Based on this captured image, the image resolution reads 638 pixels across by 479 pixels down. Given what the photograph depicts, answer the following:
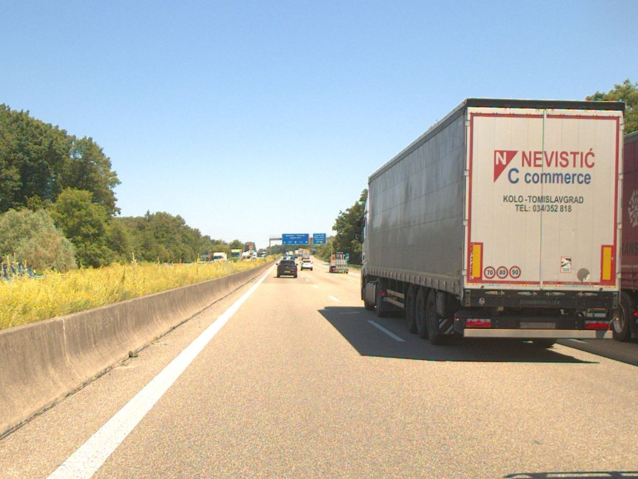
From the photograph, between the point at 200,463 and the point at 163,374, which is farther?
the point at 163,374

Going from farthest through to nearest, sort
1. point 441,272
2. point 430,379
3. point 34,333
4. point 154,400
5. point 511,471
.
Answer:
point 441,272
point 430,379
point 154,400
point 34,333
point 511,471

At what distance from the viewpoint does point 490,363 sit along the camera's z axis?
13.9 metres

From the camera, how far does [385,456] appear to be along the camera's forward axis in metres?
7.05

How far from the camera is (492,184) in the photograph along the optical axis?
40.1 ft

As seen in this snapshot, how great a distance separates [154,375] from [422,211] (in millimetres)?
7598

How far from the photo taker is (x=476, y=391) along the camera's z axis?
10.6 meters

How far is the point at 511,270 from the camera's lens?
12.2 meters

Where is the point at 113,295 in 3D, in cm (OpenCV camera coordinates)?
(-369, 96, 1498)

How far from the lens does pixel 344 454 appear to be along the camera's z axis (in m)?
7.02

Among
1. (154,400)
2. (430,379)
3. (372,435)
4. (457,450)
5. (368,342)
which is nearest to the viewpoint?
(457,450)

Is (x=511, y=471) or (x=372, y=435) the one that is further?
(x=372, y=435)

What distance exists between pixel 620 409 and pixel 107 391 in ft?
19.8

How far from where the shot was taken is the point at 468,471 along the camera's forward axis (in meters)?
6.46

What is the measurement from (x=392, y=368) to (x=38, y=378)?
5930 mm

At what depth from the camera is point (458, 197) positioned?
45.7 ft

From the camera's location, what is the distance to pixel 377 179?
25143 millimetres

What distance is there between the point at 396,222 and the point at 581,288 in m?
9.07

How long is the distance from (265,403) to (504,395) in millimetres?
3009

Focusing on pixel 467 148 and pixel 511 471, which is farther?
pixel 467 148

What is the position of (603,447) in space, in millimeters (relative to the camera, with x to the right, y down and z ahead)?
(2490, 1736, 7397)

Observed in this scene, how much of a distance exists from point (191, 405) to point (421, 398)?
108 inches

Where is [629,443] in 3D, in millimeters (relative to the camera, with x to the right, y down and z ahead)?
(2790, 1752, 7599)
